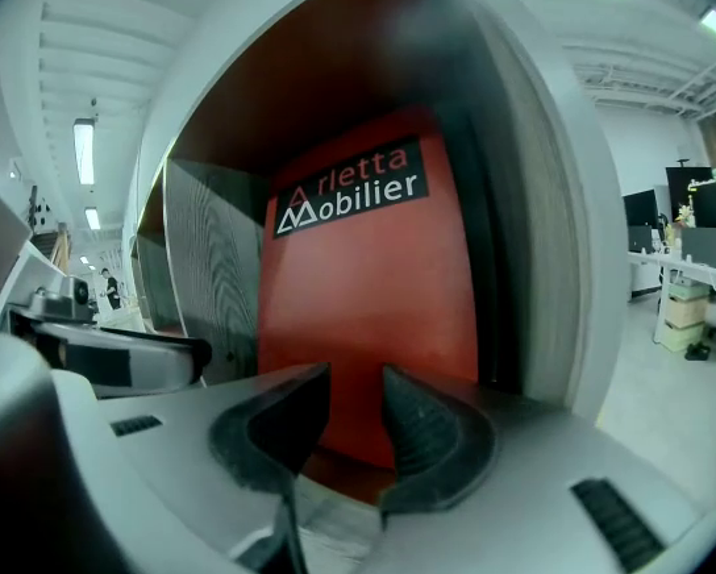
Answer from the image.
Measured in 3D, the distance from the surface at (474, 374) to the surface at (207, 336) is 22.7 centimeters.
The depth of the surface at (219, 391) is 6.0 centimeters.
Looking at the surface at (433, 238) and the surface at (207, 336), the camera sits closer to the surface at (433, 238).
